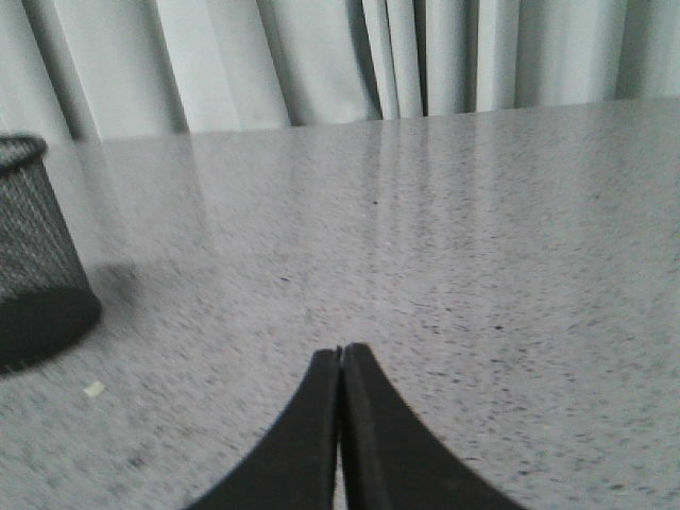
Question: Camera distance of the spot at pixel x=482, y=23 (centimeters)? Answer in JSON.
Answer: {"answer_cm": 58.0}

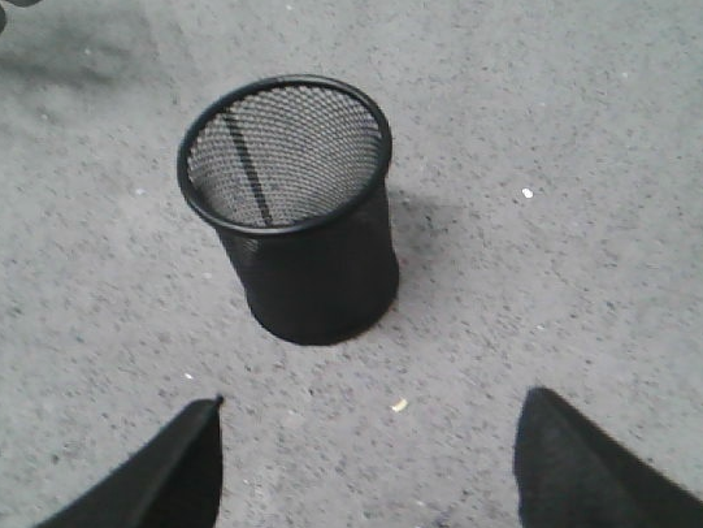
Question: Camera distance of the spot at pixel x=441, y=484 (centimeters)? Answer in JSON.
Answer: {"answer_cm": 27.3}

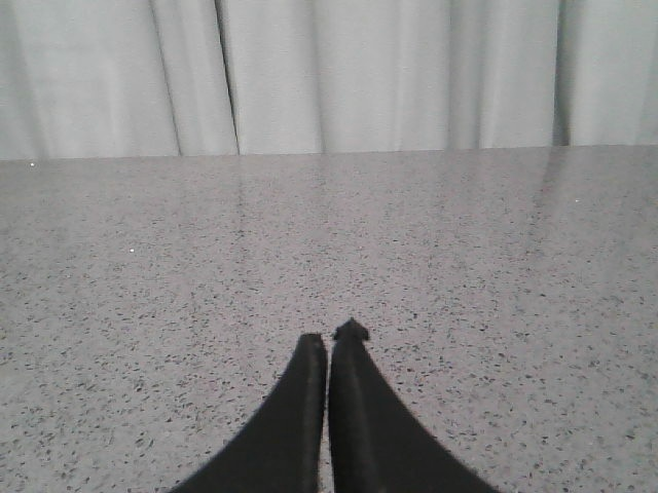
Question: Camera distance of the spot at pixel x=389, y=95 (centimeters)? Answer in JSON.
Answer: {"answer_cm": 61.5}

